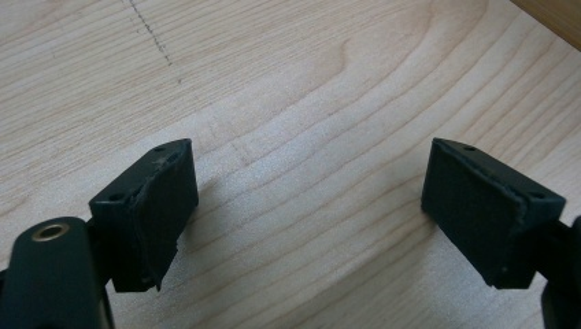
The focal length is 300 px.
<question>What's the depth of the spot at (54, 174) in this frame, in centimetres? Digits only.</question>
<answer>10.4</answer>
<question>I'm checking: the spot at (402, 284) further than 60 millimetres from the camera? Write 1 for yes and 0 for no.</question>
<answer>1</answer>
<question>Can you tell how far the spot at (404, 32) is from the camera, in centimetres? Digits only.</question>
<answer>13.4</answer>
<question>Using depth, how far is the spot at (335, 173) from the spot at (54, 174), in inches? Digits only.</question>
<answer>3.9</answer>
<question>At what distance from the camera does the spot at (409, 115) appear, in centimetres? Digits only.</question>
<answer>11.6</answer>
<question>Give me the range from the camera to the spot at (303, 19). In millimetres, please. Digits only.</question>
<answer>137</answer>
